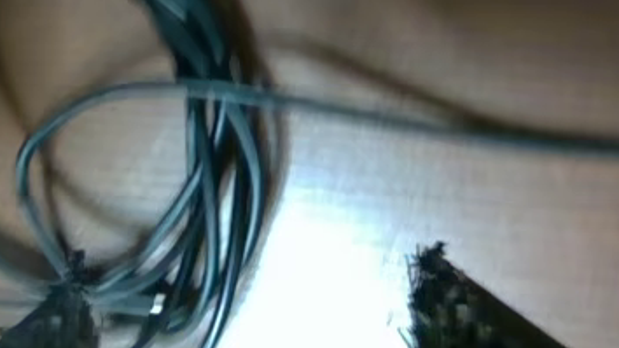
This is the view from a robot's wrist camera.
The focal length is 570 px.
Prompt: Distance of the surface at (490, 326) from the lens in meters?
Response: Maybe 0.077 m.

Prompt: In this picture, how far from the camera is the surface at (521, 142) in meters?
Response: Maybe 0.160 m.

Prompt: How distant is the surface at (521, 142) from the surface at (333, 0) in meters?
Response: I get 0.064 m.

